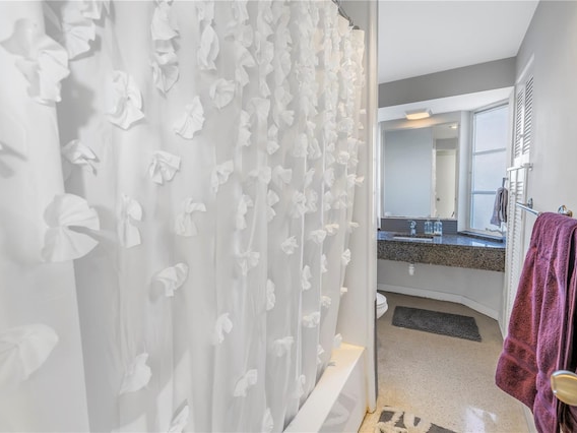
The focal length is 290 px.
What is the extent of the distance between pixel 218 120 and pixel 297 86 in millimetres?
423

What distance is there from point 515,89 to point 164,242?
300 centimetres

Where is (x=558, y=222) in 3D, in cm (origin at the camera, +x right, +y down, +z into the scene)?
(92, 2, 98)

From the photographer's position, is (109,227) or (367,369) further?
(367,369)

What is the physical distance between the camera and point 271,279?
983 millimetres

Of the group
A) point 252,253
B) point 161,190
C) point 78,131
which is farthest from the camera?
point 252,253

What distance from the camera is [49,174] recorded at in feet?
1.36

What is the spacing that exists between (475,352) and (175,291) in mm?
2537

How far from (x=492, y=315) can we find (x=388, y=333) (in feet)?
3.77

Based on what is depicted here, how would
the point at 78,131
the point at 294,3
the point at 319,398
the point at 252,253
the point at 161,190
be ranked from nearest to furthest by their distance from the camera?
the point at 78,131
the point at 161,190
the point at 252,253
the point at 294,3
the point at 319,398

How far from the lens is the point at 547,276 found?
100 cm

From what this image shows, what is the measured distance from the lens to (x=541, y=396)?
95 centimetres

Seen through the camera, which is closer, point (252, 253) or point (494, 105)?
point (252, 253)

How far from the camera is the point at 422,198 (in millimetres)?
3487

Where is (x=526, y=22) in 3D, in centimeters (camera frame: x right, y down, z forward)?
(164, -133, 197)

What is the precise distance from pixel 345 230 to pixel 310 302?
44cm

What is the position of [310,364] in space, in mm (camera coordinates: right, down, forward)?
(92, 612, 1218)

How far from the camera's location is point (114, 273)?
1.76 feet

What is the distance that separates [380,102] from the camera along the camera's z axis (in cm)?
320

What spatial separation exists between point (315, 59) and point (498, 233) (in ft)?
9.24

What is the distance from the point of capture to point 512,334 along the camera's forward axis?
3.85 feet

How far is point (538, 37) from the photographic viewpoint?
172 centimetres

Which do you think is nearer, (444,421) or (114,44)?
(114,44)
